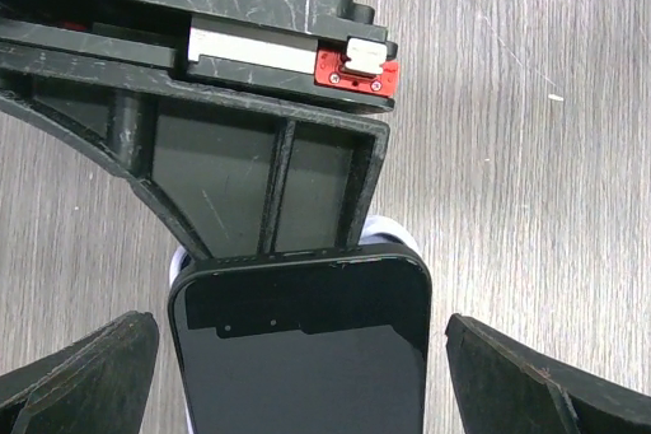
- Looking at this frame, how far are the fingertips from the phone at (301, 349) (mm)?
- The fingertips are 14 mm from the phone at (301, 349).
